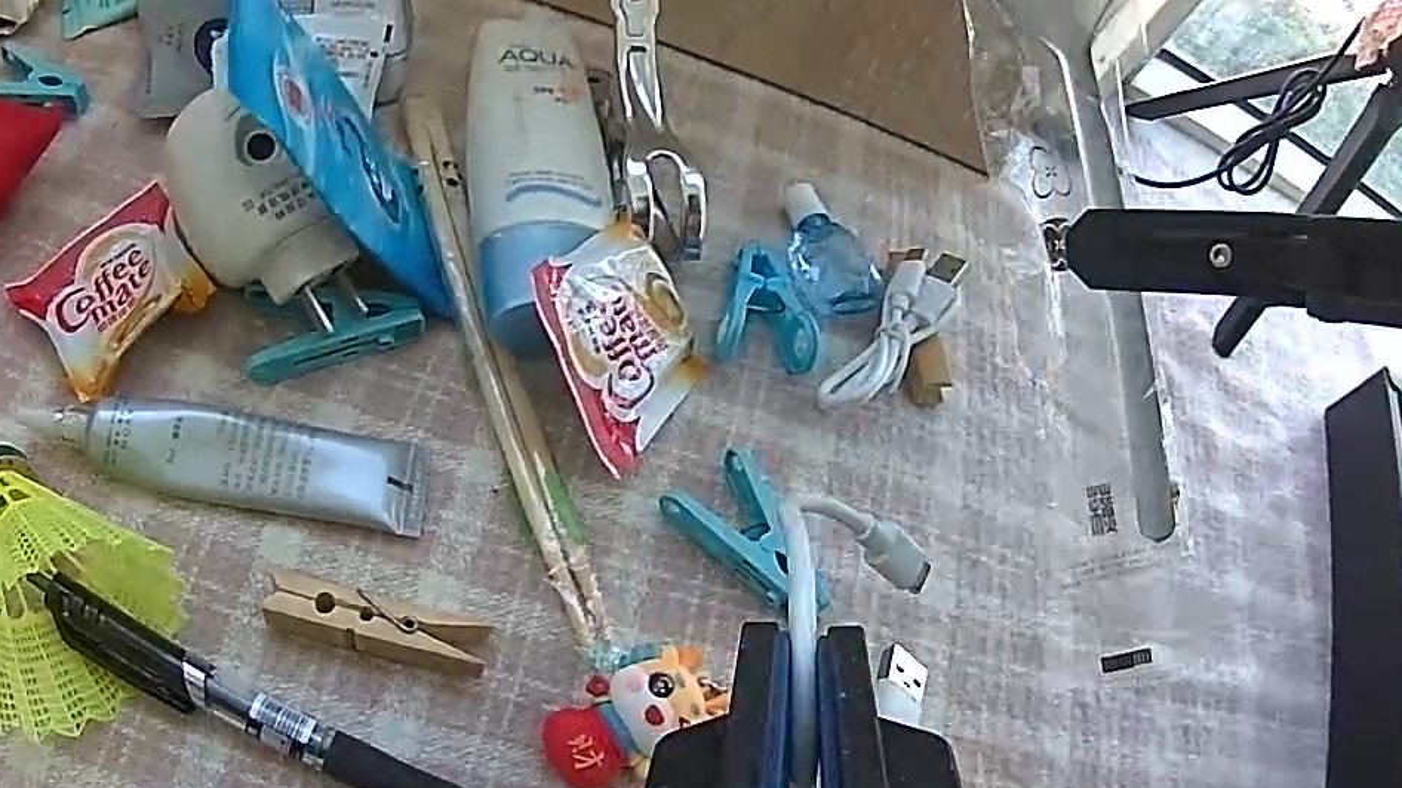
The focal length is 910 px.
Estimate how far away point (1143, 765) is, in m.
0.280
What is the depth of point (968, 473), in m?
0.309
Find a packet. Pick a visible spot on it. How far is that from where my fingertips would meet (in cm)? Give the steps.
Where the fingertips would meet: at (805, 649), depth ≈ 13.1 cm
Packet: at (611, 307), depth ≈ 25.0 cm
Ahead = object depth - fingertip depth = 25.0 - 13.1 = 11.9 cm
Right of the fingertips ≈ -5.5 cm
Down from the fingertips ≈ -6.4 cm
Total distance = √(ahead² + right² + down²) = √(11.9² + (-5.5)² + (-6.4)²) = 14.6 cm
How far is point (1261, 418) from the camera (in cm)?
40.4
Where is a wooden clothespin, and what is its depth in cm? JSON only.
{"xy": [306, 608], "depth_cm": 19.2}
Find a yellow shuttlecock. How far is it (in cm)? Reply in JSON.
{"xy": [51, 680], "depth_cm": 15.5}
